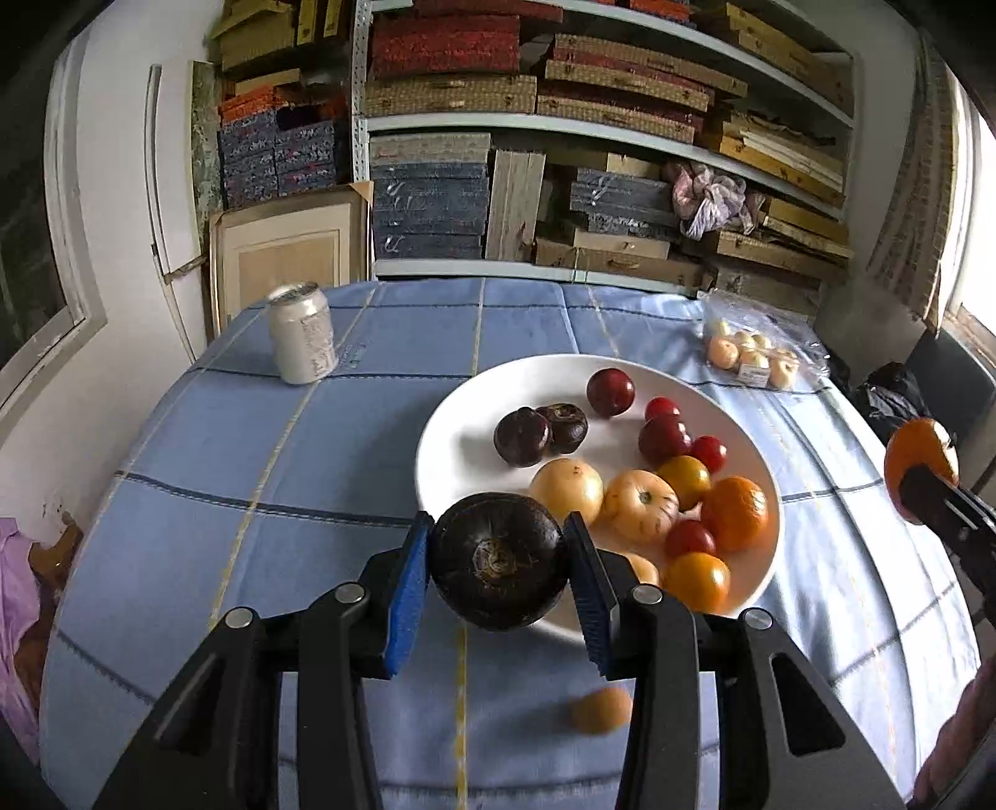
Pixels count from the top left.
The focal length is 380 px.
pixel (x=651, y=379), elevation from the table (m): 0.029
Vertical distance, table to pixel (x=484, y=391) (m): 0.026
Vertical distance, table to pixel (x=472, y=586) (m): 0.108
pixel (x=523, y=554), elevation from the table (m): 0.113
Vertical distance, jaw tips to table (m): 0.096
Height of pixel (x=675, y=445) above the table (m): 0.036
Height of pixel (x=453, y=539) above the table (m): 0.112
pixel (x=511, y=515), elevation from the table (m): 0.116
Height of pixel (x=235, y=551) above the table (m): 0.000
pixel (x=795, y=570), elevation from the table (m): 0.000
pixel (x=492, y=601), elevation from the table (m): 0.106
